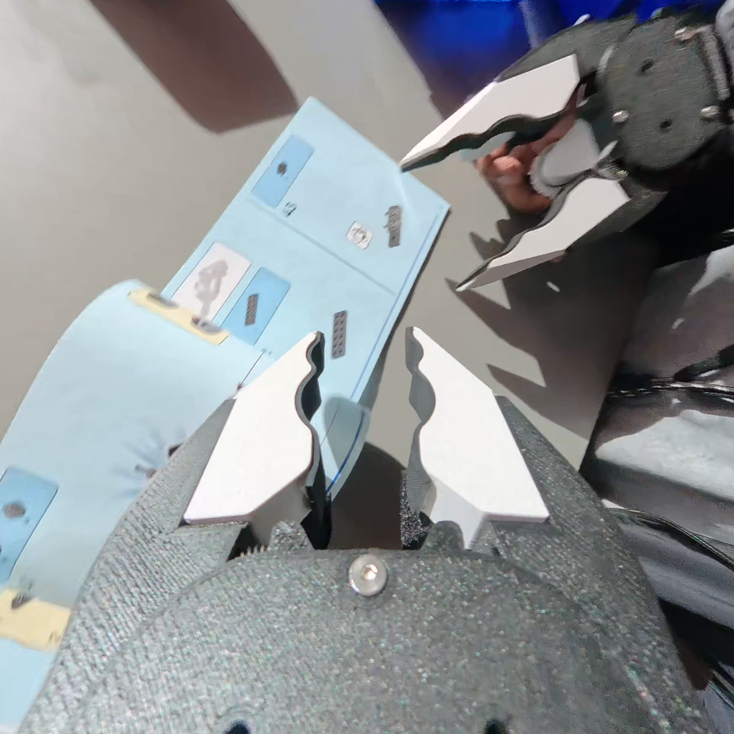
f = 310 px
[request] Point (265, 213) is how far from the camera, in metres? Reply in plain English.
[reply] The camera's distance to point (265, 213) comes out to 0.195 m.
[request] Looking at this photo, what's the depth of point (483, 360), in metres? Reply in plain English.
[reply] Measured from the camera, point (483, 360) is 0.242 m away.
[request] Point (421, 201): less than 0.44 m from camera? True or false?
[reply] True.
